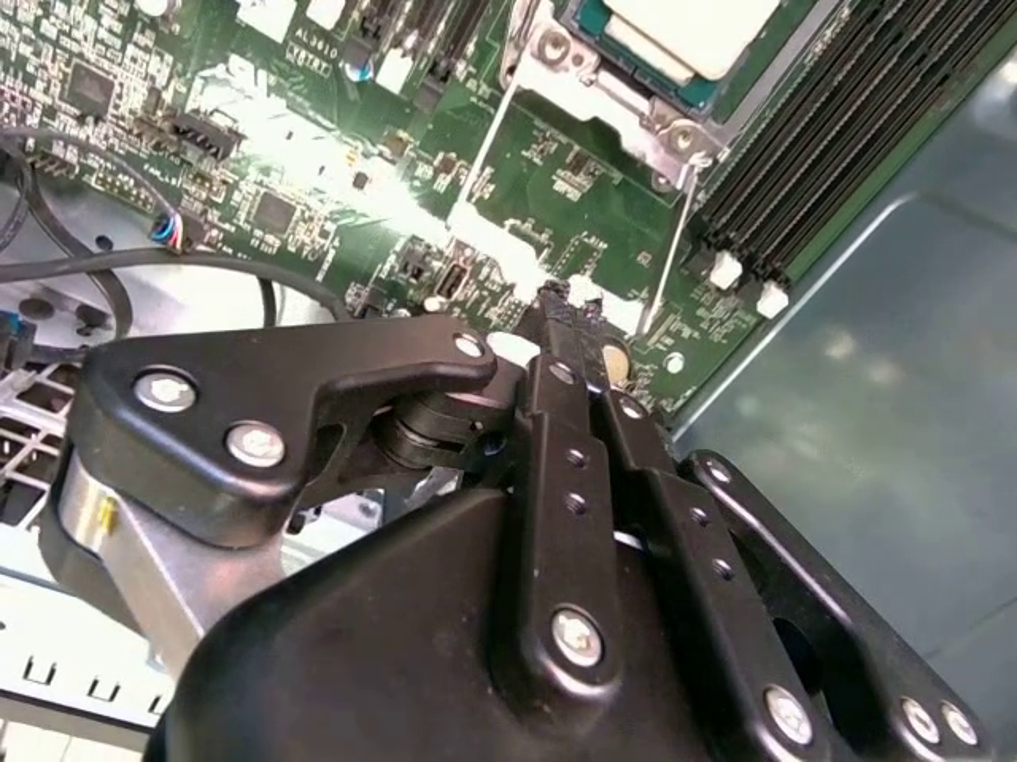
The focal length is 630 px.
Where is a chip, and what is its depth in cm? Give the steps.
Pixel: (89, 88)
Endpoints: (67, 85), (113, 96)
Span in the image = √((113 − 67)² + (96 − 85)²) = 47 px
Real span ≈ 1.3 cm
Distance from the camera = focal length × real span / span in the image = 630 × 1.3 / 47 = 17.4 cm
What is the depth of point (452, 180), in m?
0.20
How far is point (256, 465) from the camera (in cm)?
6.8
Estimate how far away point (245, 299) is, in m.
0.23
